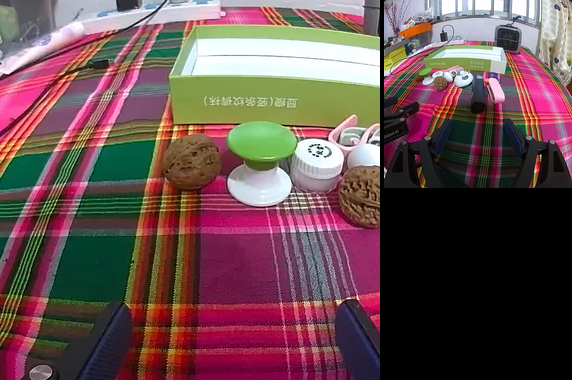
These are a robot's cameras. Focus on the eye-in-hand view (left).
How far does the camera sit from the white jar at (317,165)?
It's about 6.1 inches away.
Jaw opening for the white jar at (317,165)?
Around 1.1 inches across.
